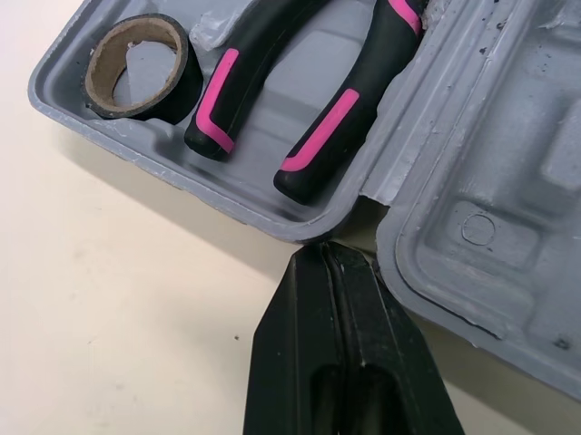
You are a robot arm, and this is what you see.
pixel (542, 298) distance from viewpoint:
3.2 inches
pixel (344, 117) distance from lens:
3.6 inches
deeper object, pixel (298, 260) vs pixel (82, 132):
Pixel (82, 132)
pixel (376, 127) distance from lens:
3.5 inches
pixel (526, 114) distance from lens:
3.5 inches
